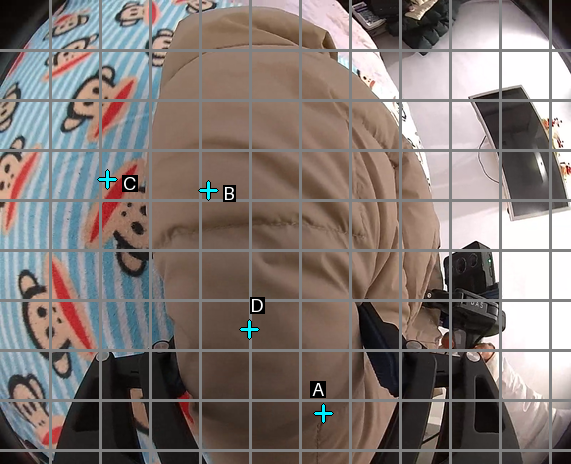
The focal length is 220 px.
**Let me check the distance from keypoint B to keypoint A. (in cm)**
11.0cm

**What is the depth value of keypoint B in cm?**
8.0cm

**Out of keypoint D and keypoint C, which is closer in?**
keypoint D

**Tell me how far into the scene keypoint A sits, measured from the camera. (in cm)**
7.9cm

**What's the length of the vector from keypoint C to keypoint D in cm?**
15.9cm

